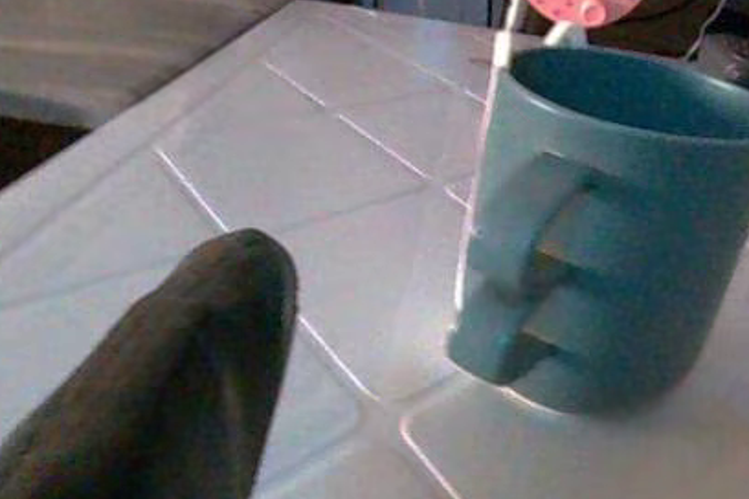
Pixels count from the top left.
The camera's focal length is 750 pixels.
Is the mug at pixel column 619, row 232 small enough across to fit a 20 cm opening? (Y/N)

Y

